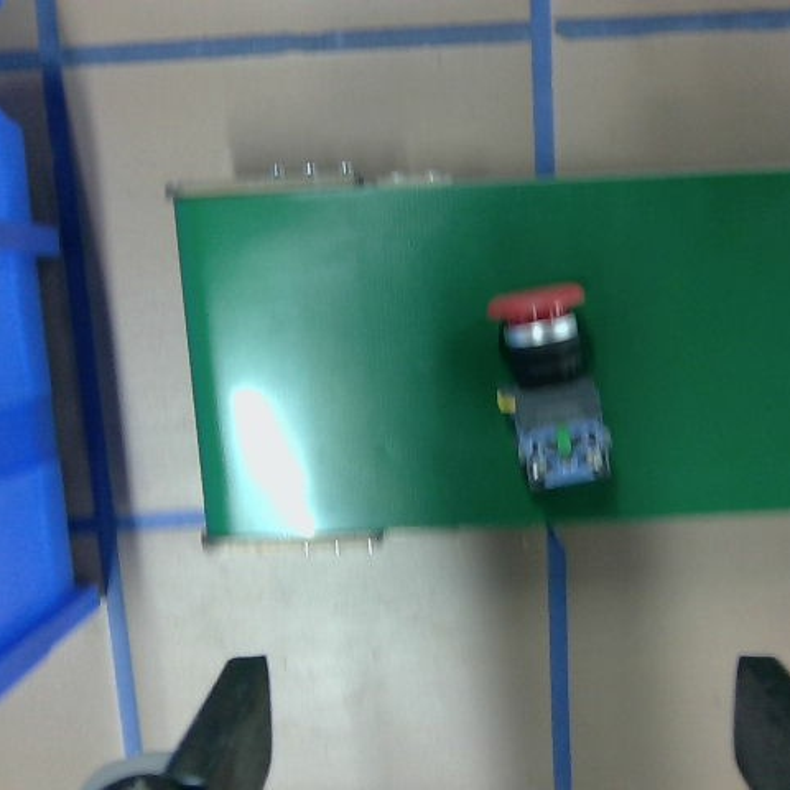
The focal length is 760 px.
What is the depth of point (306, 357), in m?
0.327
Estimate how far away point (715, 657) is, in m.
0.421
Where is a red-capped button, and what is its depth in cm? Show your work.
Location: (553, 300)
Edge pixels: (488, 313), (583, 295)
Apparent size = sqrt((583 - 488)^2 + (313 - 295)^2) = 97 px
Real size: about 4.1 cm
Distance = focal length * real size / apparent size = 760 * 4.1 / 97 = 32.1 cm
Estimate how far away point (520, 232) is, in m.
0.319
